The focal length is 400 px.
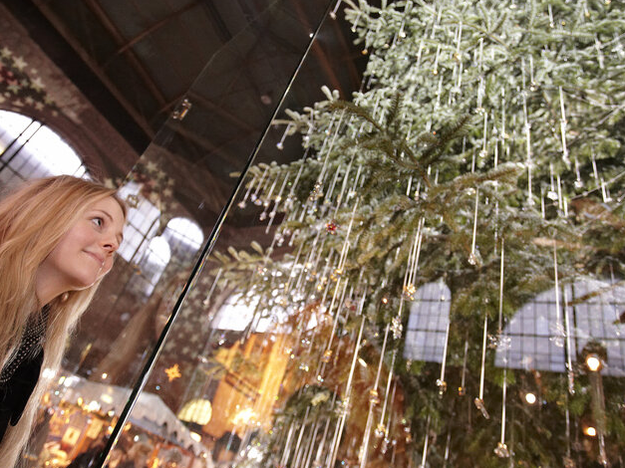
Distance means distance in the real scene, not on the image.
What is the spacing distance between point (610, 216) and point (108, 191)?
98.7 inches

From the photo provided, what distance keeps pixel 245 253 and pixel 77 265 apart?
0.45m

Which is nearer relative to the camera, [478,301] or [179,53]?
[478,301]

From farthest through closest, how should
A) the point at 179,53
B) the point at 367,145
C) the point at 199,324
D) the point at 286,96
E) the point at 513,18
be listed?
the point at 179,53 > the point at 513,18 > the point at 367,145 > the point at 286,96 > the point at 199,324

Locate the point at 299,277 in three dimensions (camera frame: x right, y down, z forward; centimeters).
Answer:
(-10, 32, 302)

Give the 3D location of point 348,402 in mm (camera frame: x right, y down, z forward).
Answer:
(231, 1090, 2630)

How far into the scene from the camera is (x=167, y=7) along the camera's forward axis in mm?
5660

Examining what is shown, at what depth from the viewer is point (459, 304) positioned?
2.38m

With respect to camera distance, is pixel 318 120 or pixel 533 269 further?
pixel 318 120

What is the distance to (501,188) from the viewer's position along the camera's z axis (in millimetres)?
2443

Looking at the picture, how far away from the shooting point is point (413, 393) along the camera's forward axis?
256 centimetres

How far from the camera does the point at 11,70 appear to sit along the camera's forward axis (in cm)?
543

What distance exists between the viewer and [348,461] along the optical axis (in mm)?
2813

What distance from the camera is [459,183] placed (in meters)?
2.09

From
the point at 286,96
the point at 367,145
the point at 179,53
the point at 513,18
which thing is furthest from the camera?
the point at 179,53

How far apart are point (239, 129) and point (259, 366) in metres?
1.81

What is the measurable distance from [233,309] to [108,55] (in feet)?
21.0

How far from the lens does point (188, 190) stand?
92cm

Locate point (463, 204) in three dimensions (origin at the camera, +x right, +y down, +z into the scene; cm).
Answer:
(90, -18, 241)

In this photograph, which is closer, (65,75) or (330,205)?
(330,205)

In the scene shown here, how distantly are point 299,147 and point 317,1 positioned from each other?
1972 mm

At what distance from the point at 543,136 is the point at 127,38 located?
5950 millimetres

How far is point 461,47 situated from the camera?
2847mm
